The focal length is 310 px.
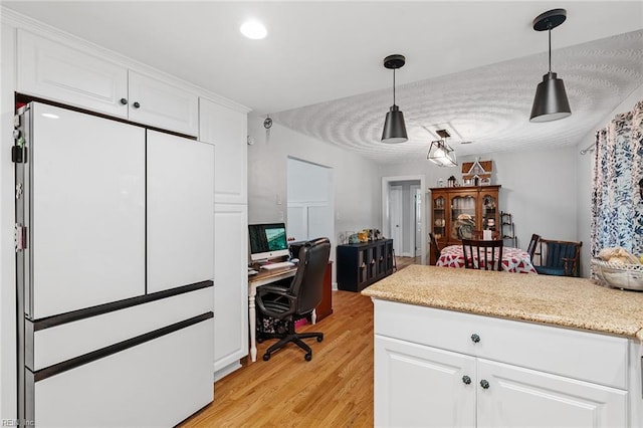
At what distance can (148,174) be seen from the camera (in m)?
1.75

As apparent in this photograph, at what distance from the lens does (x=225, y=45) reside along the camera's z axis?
5.60 feet

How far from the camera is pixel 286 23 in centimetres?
151

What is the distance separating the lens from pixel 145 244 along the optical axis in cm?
173

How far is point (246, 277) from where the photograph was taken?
8.66ft

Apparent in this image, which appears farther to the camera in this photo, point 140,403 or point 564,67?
point 564,67

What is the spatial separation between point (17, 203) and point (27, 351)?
662 millimetres

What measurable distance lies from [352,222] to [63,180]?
4.61m

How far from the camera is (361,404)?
2.11 metres

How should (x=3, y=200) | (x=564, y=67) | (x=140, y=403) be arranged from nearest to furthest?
(x=3, y=200) → (x=140, y=403) → (x=564, y=67)

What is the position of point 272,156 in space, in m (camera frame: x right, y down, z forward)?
(-0.58, -0.68, 3.66)

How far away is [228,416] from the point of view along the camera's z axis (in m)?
1.98

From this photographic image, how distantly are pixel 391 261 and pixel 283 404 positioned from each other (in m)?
4.48

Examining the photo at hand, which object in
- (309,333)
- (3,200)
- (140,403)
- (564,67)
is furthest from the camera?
(309,333)

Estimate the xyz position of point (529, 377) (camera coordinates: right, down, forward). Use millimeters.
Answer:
(837, 656, 1242)

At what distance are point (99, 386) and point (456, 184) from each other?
5.88m

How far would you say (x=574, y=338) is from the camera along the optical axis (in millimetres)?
1166

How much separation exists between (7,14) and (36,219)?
936 mm

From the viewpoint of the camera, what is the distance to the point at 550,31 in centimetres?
154

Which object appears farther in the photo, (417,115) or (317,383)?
(417,115)

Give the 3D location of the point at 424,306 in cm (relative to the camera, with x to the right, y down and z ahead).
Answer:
(49, 44, 146)

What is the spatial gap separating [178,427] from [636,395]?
2216 millimetres

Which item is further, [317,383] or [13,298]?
[317,383]
